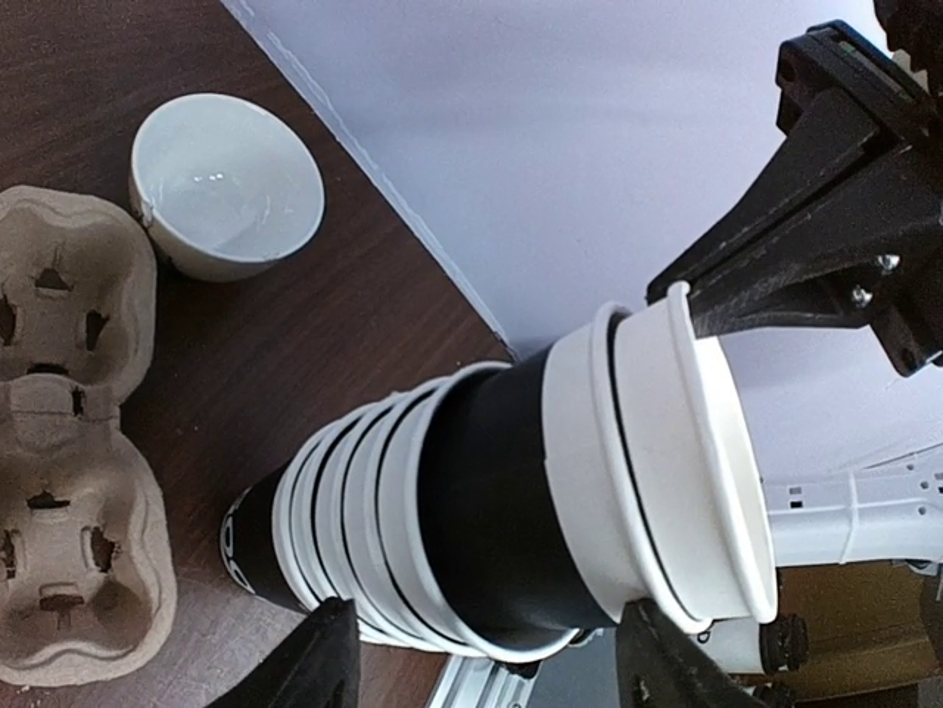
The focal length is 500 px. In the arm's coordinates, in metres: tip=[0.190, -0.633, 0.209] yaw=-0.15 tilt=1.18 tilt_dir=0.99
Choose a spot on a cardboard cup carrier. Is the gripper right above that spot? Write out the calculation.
Cardboard cup carrier: pixel (86, 574)
Spot straight below the gripper: (219, 613)
Gap right in the picture ~ -0.072 m
Gap up in the picture ~ 0.001 m
Picture right, in the arm's axes = (cos(yaw), sin(yaw)) = (cos(-0.15), sin(-0.15)) = (0.989, -0.149)
Picture up, in the arm's axes = (-sin(yaw), cos(yaw)) = (0.149, 0.989)
Move = gap right * picture right + gap up * picture up = -0.072 * (0.989, -0.149) + 0.001 * (0.149, 0.989) = (-0.071, 0.012) m
New position = tip + move = (0.190, -0.633) + (-0.071, 0.012) = (0.119, -0.621) m
Length of the move = sqrt((-0.071)**2 + 0.012**2) = 0.072 m
Lined up (within 0.02 m)? 0.072 >= 0.02, so no
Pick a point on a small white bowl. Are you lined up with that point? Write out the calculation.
Small white bowl: pixel (227, 188)
Spot straight below the gripper: (219, 613)
Gap right in the picture ~ -0.075 m
Gap up in the picture ~ 0.233 m
Picture right, in the arm's axes = (cos(yaw), sin(yaw)) = (cos(-0.15), sin(-0.15)) = (0.989, -0.149)
Picture up, in the arm's axes = (-sin(yaw), cos(yaw)) = (0.149, 0.989)
Move = gap right * picture right + gap up * picture up = -0.075 * (0.989, -0.149) + 0.233 * (0.149, 0.989) = (-0.039, 0.242) m
New position = tip + move = (0.190, -0.633) + (-0.039, 0.242) = (0.151, -0.391) m
Length of the move = sqrt((-0.039)**2 + 0.242**2) = 0.245 m
Lined up (within 0.02 m)? 0.245 >= 0.02, so no
